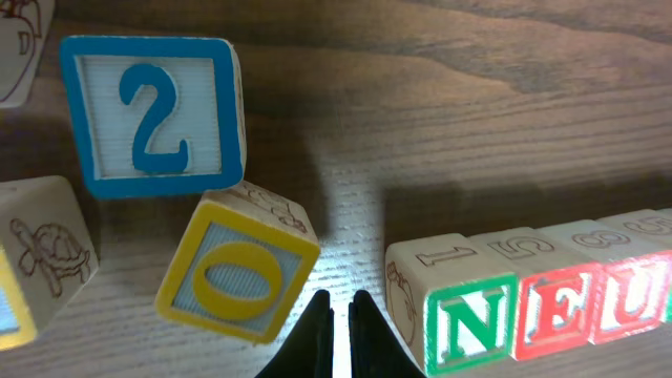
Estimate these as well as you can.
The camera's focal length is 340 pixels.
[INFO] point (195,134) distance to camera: 68 mm.
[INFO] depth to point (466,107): 113 mm.
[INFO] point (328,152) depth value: 106 mm.
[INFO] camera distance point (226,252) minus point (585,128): -51 mm.
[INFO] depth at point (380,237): 118 mm.
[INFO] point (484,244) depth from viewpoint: 119 mm.
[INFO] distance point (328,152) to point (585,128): 99 mm.
